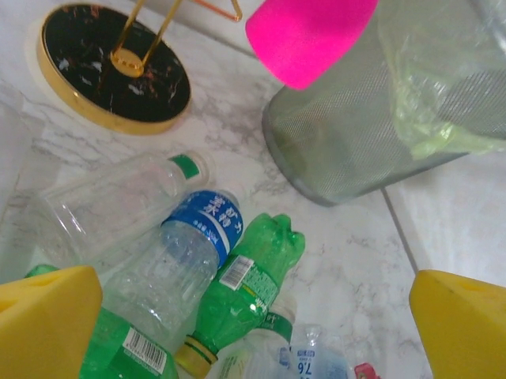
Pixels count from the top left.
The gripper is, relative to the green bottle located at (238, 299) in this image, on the right.
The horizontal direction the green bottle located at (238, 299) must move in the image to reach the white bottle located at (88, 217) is left.
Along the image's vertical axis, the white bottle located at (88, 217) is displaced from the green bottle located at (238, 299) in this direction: up.
